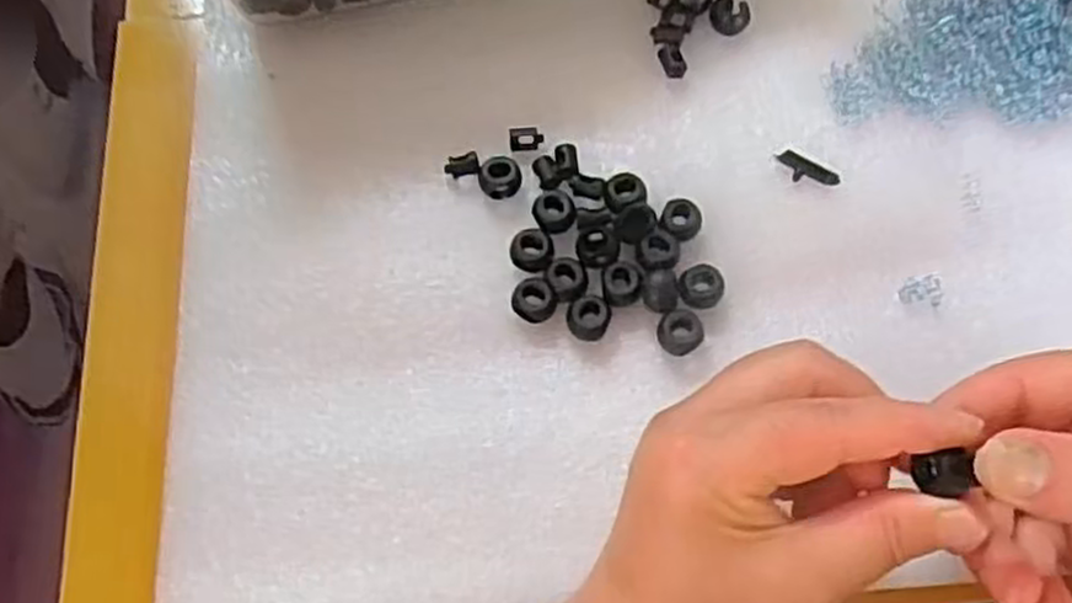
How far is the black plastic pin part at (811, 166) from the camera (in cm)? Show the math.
Opposite edges: (774, 156), (835, 186)
Real span ≈ 2.9 cm
Span in pixels = sqrt((835 - 774)^2 + (186 - 156)^2) = 68 px
Focal length ≈ 920 px
Depth = focal length * real span / span in pixels = 920 * 2.9 / 68 = 39.2 cm
